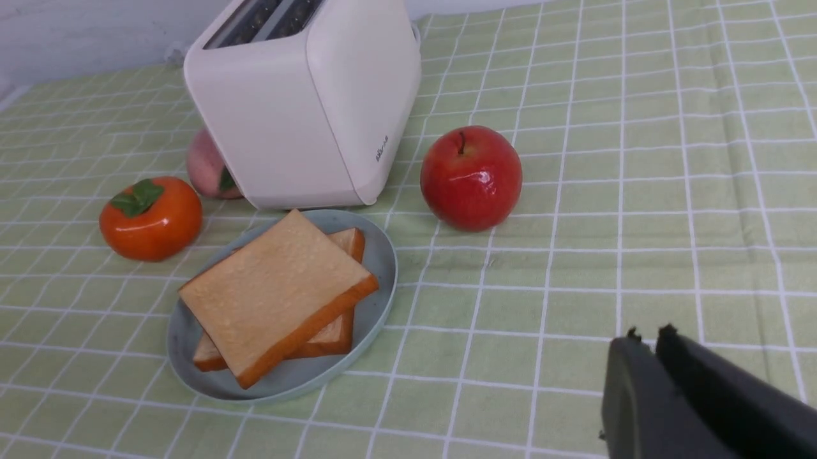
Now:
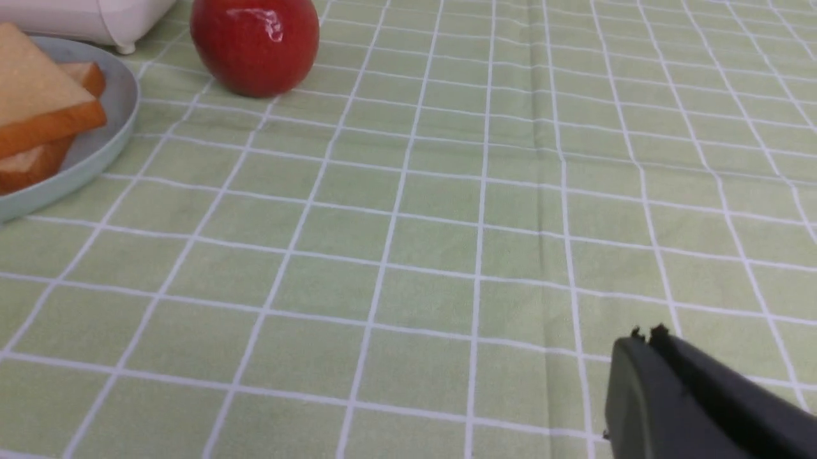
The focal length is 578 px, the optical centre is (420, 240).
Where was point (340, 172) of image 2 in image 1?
[561, 299]
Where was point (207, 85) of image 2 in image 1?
[437, 226]
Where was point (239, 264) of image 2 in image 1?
[499, 404]
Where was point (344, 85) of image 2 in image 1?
[548, 202]
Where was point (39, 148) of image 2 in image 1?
[340, 317]
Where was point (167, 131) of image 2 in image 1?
[418, 278]
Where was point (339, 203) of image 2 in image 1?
[567, 333]
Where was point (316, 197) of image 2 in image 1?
[546, 329]
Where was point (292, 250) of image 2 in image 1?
[537, 386]
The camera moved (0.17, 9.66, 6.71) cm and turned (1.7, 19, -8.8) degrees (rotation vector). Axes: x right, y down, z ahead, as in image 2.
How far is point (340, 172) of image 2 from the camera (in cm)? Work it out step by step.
Match in image 1: (561, 299)
Lens distortion: small
With the camera's turn undone = (561, 299) rotated by (-1.7, -19, 8.8) degrees = (356, 321)
Disparity in y = 321 - 172 = 149 px
Pixels from centre = 321 - 240 = 81 px
Depth = (focal length * move down - pixels from centre * move ahead) / disparity = (578 * 9.66 - 81 * 6.71) / 149 = (5583.48 - 543.51) / 149 = 5039.97 / 149 = 33.8 cm
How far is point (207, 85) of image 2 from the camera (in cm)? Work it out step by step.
Match in image 1: (437, 226)
Lens distortion: small
With the camera's turn undone = (437, 226) rotated by (-1.7, -19, 8.8) degrees = (241, 231)
Disparity in y = 231 - 85 = 146 px
Pixels from centre = 231 - 240 = -9 px
Depth = (focal length * move down - pixels from centre * move ahead) / disparity = (578 * 9.66 - (-9) * 6.71) / 146 = (5583.48 - (-60.39)) / 146 = 5643.87 / 146 = 38.7 cm
